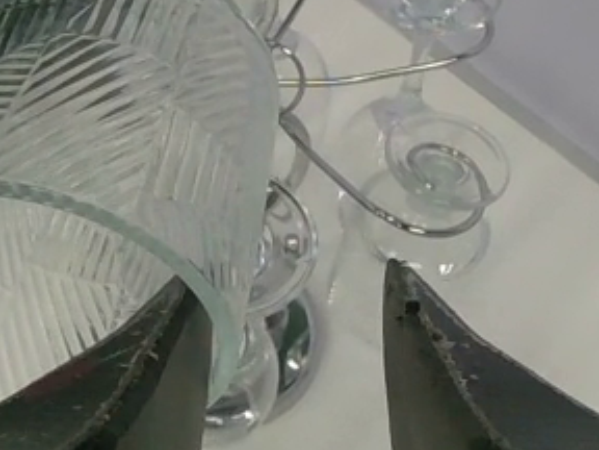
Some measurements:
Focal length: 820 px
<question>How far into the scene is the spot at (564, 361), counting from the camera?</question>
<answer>approx. 67.6 centimeters</answer>
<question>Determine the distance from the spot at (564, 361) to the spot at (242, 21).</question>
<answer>approx. 57.9 centimeters</answer>
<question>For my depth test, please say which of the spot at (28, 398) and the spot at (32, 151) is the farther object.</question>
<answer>the spot at (32, 151)</answer>
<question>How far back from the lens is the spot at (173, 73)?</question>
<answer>approx. 14.6 centimeters</answer>
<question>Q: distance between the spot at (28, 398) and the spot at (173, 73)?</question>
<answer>approx. 7.3 centimeters</answer>
